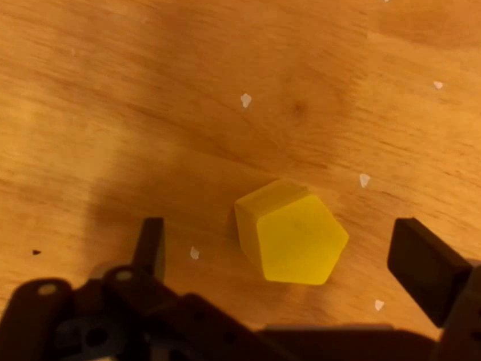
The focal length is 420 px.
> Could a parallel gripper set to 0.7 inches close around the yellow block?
no
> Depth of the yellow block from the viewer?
approx. 7.1 inches
